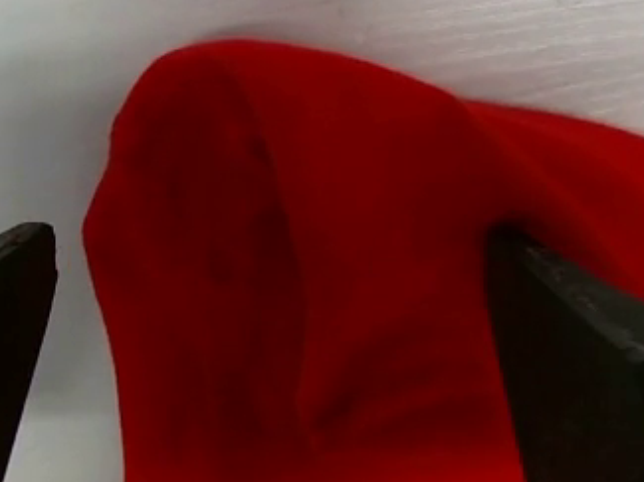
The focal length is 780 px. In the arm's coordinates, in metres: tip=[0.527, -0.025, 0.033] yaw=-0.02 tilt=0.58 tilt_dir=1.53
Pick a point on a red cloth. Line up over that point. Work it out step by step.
Red cloth: at (298, 201)
Where the gripper would land: (267, 234)
Error right in the picture ≈ 0.006 m
Error up in the picture ≈ 0.008 m
Picture right, in the arm's axes = (cos(yaw), sin(yaw)) = (cos(-0.02), sin(-0.02)) = (1.000, -0.020)
Picture up, in the arm's axes = (-sin(yaw), cos(yaw)) = (0.020, 1.000)
Move = error right * picture right + error up * picture up = 0.006 * (1.000, -0.020) + 0.008 * (0.020, 1.000) = (0.006, 0.008) m
New position = tip + move = (0.527, -0.025) + (0.006, 0.008) = (0.533, -0.017) m
Length of the move = sqrt(0.006^2 + 0.008^2) = 0.010 m
Already lined up (within 0.02 m)? 0.010 < 0.02, so yes
